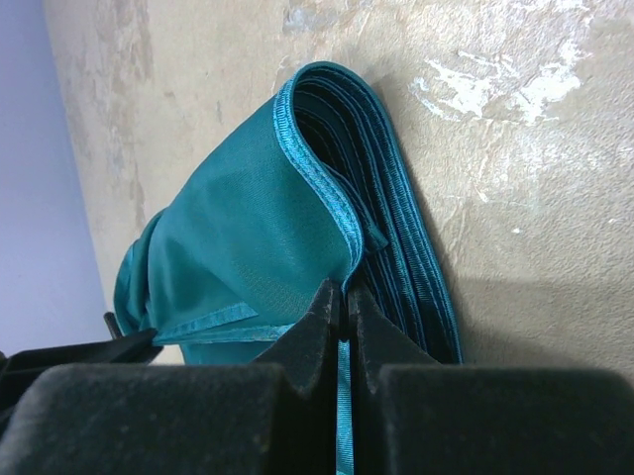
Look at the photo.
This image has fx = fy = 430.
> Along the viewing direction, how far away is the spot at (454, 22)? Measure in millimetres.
104 millimeters or so.
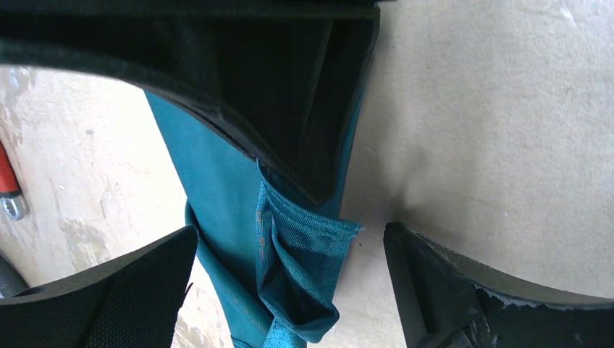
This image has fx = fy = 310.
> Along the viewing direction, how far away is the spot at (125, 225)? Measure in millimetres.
266 millimeters or so.
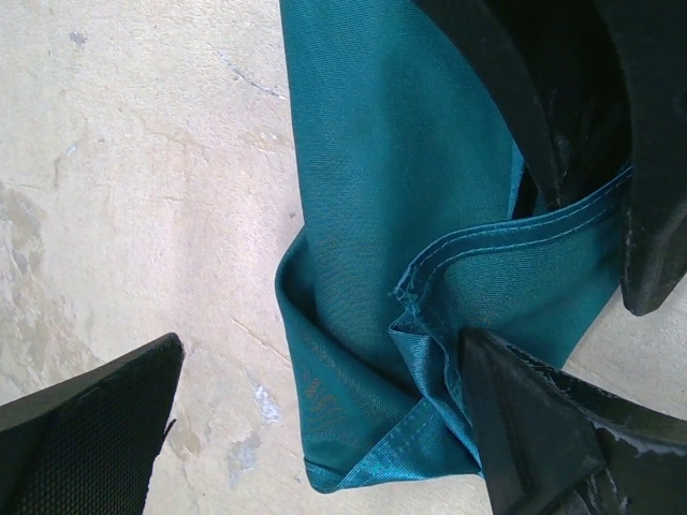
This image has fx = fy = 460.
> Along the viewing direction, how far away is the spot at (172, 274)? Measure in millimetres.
226 millimeters or so.
